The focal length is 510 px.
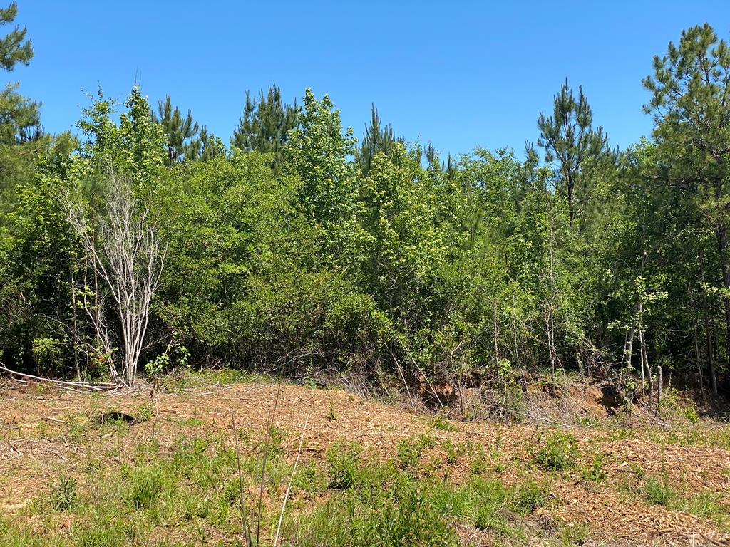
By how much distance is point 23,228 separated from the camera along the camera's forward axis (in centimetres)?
1076

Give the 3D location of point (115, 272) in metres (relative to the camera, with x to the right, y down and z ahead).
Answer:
(-4.80, -0.02, 9.91)

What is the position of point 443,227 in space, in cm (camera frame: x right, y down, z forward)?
(225, -132, 1483)

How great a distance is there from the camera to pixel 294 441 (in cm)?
620

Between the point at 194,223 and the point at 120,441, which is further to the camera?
the point at 194,223

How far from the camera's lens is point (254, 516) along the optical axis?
4219 mm

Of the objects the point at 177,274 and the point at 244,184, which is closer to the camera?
the point at 177,274

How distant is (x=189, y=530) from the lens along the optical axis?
412 cm

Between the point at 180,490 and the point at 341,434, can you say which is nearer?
the point at 180,490

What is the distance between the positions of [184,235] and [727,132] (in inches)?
497

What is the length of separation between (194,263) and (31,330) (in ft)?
12.1

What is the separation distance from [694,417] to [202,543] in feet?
33.2

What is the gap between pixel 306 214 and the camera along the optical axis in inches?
634

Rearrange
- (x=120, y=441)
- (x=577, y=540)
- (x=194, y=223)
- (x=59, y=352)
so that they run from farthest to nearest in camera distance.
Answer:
(x=194, y=223), (x=59, y=352), (x=120, y=441), (x=577, y=540)

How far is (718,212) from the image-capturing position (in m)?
11.6

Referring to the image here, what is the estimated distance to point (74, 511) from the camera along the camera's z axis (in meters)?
4.29

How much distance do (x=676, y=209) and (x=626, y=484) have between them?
10.0 meters

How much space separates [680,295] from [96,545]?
48.2 ft

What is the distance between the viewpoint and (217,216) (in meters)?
13.4

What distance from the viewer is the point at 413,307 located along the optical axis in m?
13.0

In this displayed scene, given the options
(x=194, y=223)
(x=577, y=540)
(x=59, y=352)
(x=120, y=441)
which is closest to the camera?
(x=577, y=540)

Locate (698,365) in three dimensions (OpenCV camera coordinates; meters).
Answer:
(8.74, 2.41, 13.47)

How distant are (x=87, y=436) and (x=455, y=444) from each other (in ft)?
14.5
